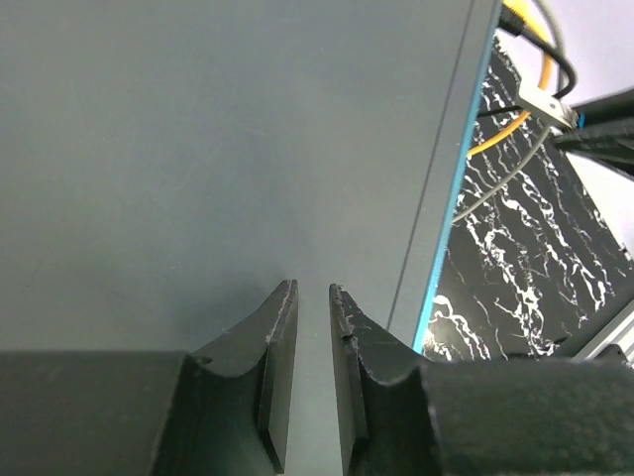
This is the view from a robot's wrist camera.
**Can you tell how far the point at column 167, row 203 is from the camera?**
16.6 centimetres

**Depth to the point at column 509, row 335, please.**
59.0 centimetres

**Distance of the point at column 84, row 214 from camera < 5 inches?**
no

